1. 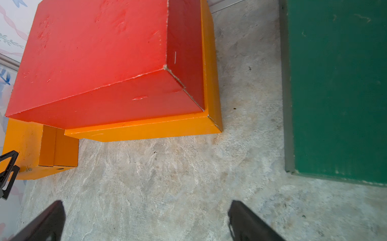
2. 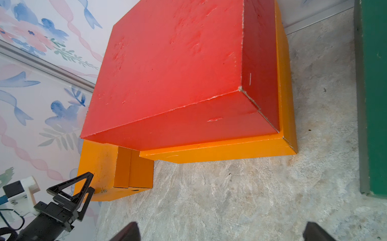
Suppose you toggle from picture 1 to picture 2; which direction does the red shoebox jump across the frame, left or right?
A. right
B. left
A
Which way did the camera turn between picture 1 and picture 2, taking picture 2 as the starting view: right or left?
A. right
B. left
A
